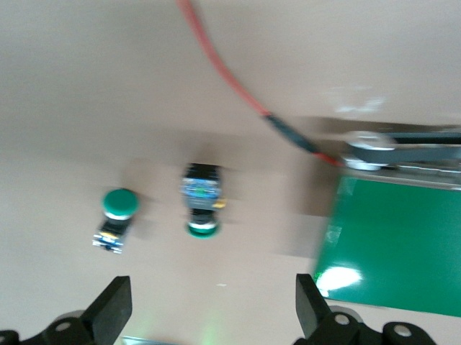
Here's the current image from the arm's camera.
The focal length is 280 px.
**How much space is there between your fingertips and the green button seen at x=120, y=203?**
7.5 in

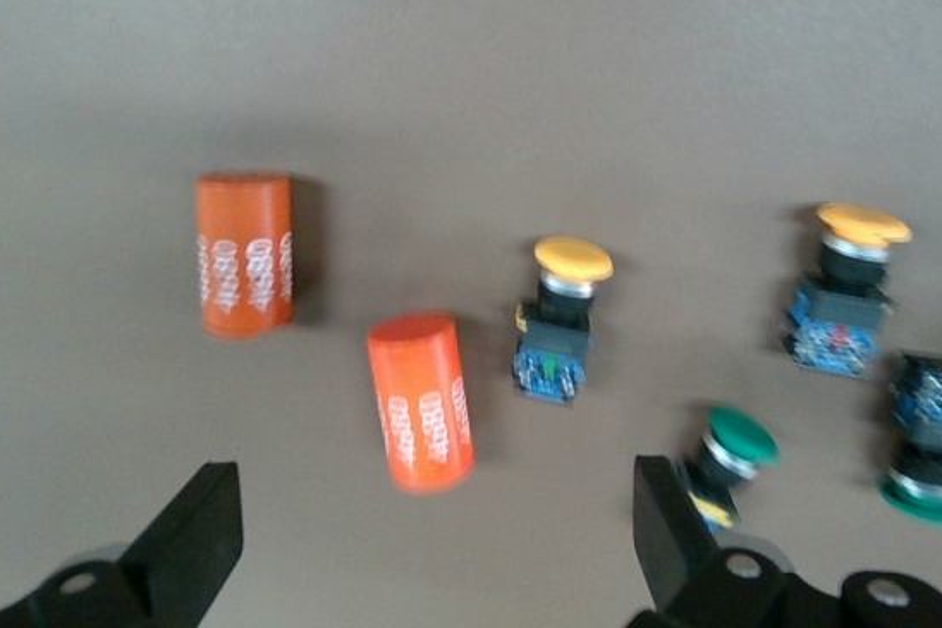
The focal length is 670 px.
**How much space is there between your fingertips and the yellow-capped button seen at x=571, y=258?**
6.9 in

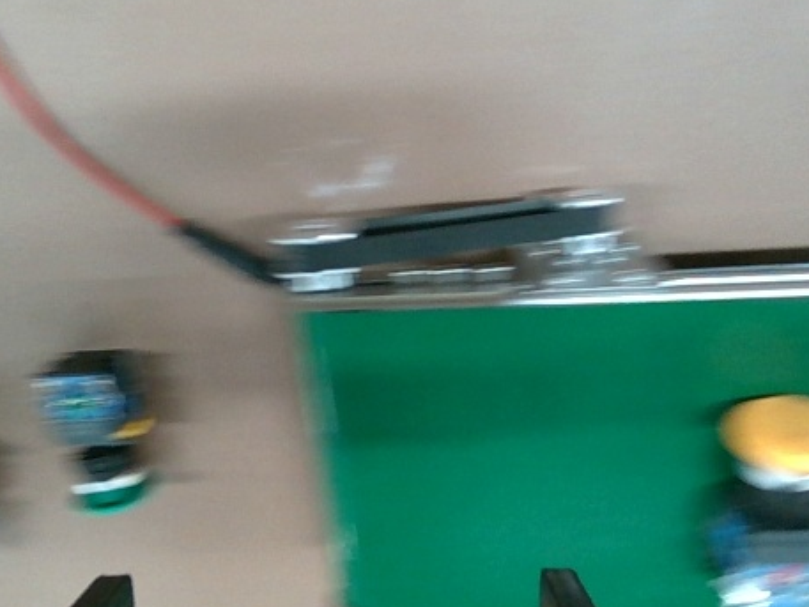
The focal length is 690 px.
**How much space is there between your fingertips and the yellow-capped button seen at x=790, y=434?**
6.7 in

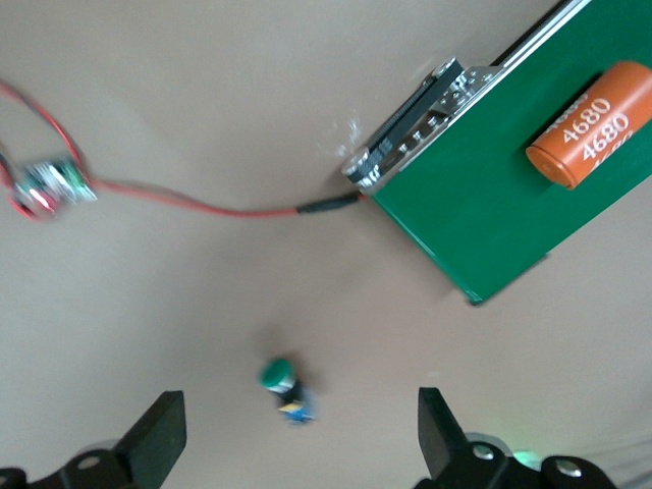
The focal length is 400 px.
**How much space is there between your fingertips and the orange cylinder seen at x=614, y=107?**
11.2 in

